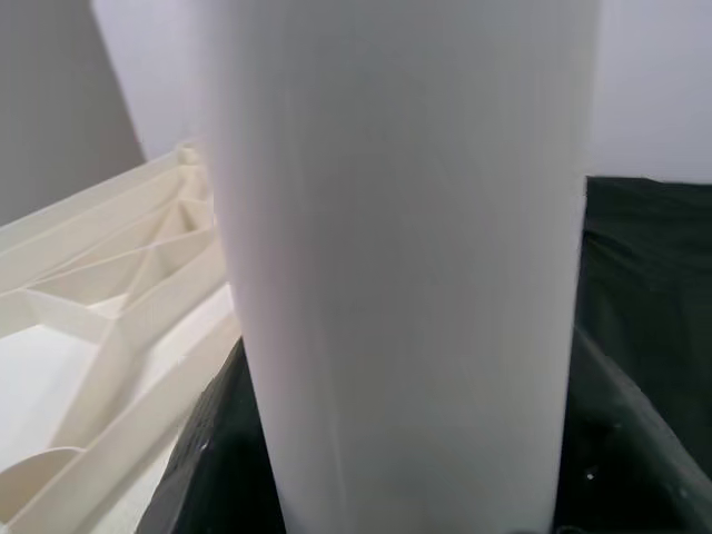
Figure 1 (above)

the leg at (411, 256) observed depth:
50 mm
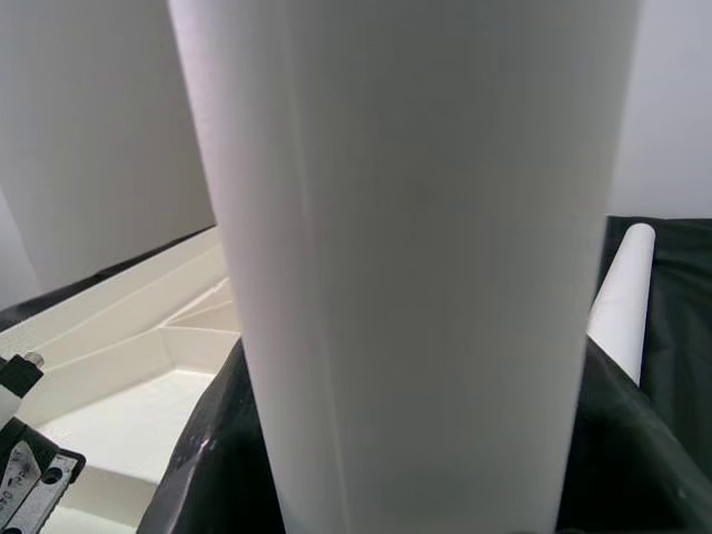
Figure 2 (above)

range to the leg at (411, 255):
50 mm
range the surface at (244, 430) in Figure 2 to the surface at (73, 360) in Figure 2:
304 mm
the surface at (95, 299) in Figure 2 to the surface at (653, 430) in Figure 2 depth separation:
311 mm
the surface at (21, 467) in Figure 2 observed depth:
169 mm
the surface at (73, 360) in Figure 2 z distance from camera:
304 mm
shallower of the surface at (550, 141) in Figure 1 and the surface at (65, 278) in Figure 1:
the surface at (550, 141) in Figure 1
